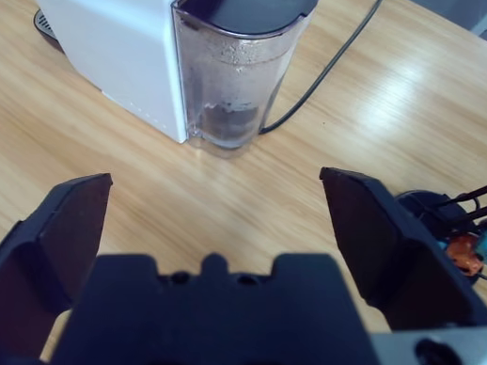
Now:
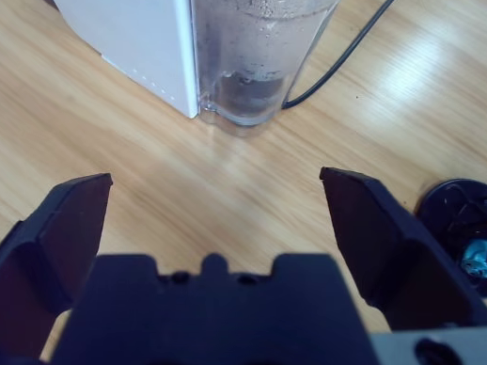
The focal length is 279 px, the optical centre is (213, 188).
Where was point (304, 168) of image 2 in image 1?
[280, 184]
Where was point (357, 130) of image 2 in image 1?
[326, 151]
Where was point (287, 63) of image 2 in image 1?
[256, 96]
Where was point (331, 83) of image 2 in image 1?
[301, 111]
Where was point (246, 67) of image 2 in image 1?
[224, 100]
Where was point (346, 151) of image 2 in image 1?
[317, 169]
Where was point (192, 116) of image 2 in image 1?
[181, 141]
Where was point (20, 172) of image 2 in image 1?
[27, 193]
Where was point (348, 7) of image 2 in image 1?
[314, 48]
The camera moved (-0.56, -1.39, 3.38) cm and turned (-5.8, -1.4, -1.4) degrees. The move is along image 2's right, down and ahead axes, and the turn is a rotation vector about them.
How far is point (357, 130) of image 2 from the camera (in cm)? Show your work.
Same point in image 1: (326, 151)
Lens distortion: small
Without the rotation = (326, 151) rotated by (5.8, 1.4, 1.4) degrees = (337, 124)
Parallax in x = 337 - 357 = -20 px
Pixels from centre = 337 - 213 = 124 px
Depth = (focal length * move right - pixels from centre * move ahead) / parallax = (279 * (-0.56) - 124 * 3.38) / (-20) = (-156.24 - 419.12) / (-20) = -575.36 / (-20) = 28.8 cm
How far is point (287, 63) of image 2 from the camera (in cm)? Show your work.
Same point in image 1: (256, 96)
Lens distortion: small
Without the rotation = (256, 96) rotated by (5.8, 1.4, 1.4) degrees = (268, 64)
Parallax in x = 268 - 287 = -19 px
Pixels from centre = 268 - 213 = 55 px
Depth = (focal length * move right - pixels from centre * move ahead) / parallax = (279 * (-0.56) - 55 * 3.38) / (-19) = (-156.24 - 185.9) / (-19) = -342.14 / (-19) = 18.0 cm
